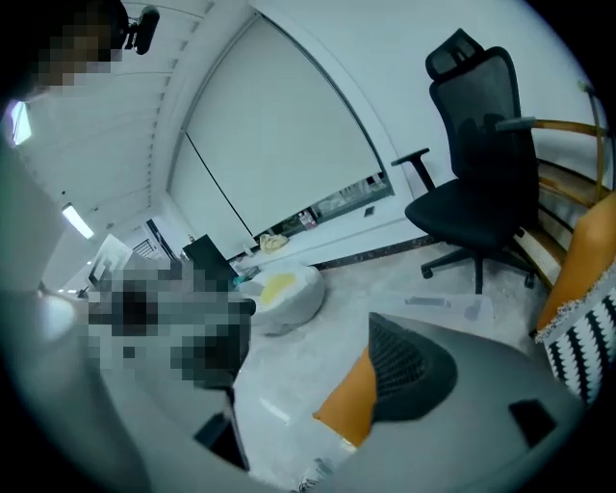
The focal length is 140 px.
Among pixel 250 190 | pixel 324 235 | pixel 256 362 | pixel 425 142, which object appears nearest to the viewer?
pixel 425 142

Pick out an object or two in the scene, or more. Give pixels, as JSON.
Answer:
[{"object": "orange pillow", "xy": [350, 404]}]

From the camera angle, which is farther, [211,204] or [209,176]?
[211,204]

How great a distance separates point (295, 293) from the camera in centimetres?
89.8

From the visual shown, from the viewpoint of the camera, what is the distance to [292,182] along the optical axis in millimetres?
1268

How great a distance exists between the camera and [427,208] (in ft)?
1.737

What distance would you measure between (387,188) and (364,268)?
0.695 metres

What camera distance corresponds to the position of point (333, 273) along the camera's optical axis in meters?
1.304

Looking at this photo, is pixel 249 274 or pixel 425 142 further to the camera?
pixel 249 274

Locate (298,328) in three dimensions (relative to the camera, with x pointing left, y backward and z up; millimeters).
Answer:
(53, -959, -604)

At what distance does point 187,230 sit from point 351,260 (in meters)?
3.291

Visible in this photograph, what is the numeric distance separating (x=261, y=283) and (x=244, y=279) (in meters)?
0.438

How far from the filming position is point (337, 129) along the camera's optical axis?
889mm

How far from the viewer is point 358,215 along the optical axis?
1.141 m

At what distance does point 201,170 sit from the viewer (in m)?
1.638

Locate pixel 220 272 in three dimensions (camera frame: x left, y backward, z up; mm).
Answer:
(1123, -1742, -358)

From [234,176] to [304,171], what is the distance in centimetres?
88.5

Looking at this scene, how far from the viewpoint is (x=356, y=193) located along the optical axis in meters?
1.245
